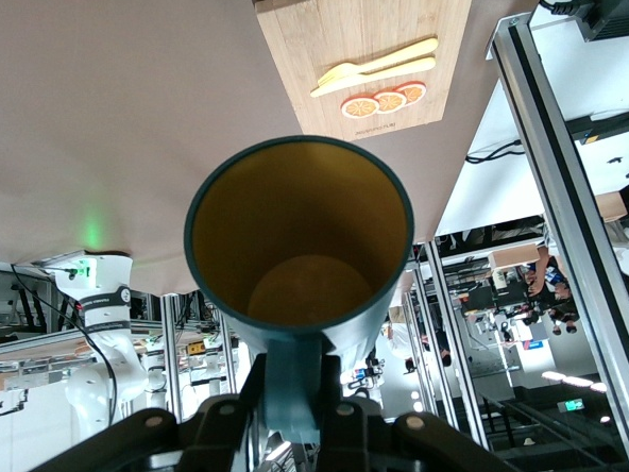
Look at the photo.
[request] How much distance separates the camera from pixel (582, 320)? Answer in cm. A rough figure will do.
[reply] Its depth is about 45 centimetres.
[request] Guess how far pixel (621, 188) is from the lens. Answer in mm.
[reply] Somewhere near 1480 millimetres.
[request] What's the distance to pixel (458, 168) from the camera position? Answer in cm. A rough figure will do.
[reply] Depth: 100 centimetres.
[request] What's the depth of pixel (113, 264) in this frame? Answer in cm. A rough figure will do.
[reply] I'd say 112 centimetres.
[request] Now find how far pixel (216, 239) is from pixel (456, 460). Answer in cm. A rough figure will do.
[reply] Somewhere around 11 centimetres.
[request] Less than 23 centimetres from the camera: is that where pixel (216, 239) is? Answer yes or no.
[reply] yes
